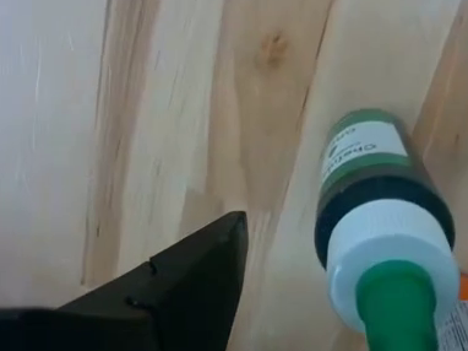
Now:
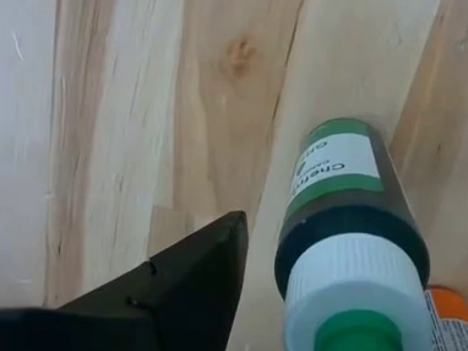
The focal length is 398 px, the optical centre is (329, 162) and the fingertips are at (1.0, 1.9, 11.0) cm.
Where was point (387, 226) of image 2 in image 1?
[416, 193]
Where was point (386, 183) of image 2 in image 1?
[413, 161]
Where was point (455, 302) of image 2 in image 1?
out of view
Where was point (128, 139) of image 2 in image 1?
[166, 126]
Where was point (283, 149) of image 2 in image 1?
[311, 137]
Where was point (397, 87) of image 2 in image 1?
[420, 80]
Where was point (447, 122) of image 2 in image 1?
[466, 113]
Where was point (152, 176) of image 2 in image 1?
[187, 161]
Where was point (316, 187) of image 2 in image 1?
[350, 164]
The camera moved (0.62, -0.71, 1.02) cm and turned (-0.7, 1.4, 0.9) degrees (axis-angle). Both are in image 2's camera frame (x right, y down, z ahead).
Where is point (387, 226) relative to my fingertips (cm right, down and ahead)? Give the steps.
In image 1: (416, 193)
Lens distortion: small
Without the rotation = (416, 193) rotated by (0.7, -1.4, -0.9) degrees = (406, 187)
Parallax in y = 187 − 226 = -39 px
Pixels from centre = 187 − 162 = 25 px
Depth = (focal length × move down − pixels from centre × move ahead) / parallax = (398 × (-0.71) − 25 × 1.02) / (-39) = (-282.58 − 25.5) / (-39) = -308.08 / (-39) = 7.9 cm
Right of the camera = (x − centre x) × depth / focal length = (387 − 329) × 7.9 / 398 = 1.2 cm
Down from the camera = (y − centre y) × depth / focal length = (226 − 162) × 7.9 / 398 = 1.3 cm
From the fingertips = (right, down, depth) − fingertips = (1.2, 1.3, 7.9) − (1.0, 1.9, 11.0) = (0.2, -0.6, -3.1) cm
If I closed now, would that point be between the fingertips? maybe
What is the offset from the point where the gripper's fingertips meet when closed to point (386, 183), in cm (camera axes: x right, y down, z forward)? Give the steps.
In image 1: (413, 161)
Lens distortion: small
Without the rotation = (413, 161) rotated by (0.7, -1.4, -0.9) degrees = (403, 155)
Parallax in y = 155 − 183 = -28 px
Pixels from centre = 155 − 162 = -7 px
Depth = (focal length × move down − pixels from centre × move ahead) / parallax = (398 × (-0.71) − (-7) × 1.02) / (-28) = (-282.58 − (-7.14)) / (-28) = -275.44 / (-28) = 9.8 cm
Right of the camera = (x − centre x) × depth / focal length = (386 − 329) × 9.8 / 398 = 1.4 cm
Down from the camera = (y − centre y) × depth / focal length = (183 − 162) × 9.8 / 398 = 0.5 cm
From the fingertips = (right, down, depth) − fingertips = (1.4, 0.5, 9.8) − (1.0, 1.9, 11.0) = (0.4, -1.4, -1.2) cm
If I closed now, would that point be between the fingertips? maybe
